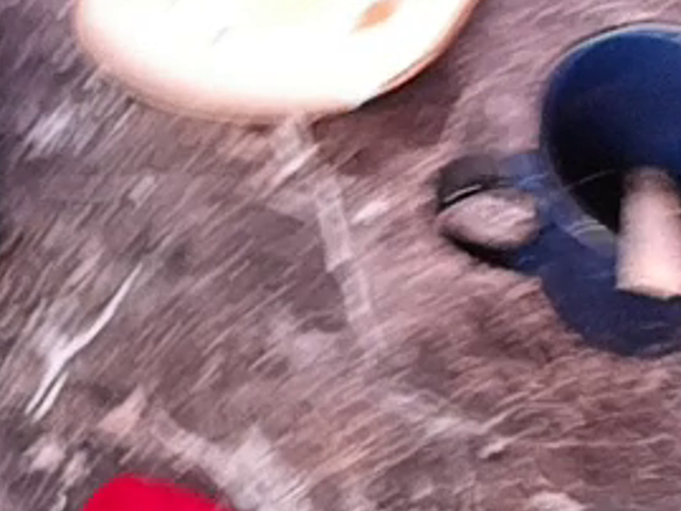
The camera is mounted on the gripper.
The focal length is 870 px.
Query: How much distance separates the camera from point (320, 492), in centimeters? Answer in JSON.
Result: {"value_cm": 29.9}
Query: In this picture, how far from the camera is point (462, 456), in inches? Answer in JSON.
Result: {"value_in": 11.8}
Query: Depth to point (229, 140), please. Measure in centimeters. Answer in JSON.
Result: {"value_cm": 37.6}
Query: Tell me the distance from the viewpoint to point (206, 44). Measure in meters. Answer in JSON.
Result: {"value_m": 0.389}
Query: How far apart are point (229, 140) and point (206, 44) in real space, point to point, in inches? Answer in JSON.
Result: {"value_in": 2.0}
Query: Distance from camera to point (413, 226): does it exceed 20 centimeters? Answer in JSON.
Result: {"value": true}
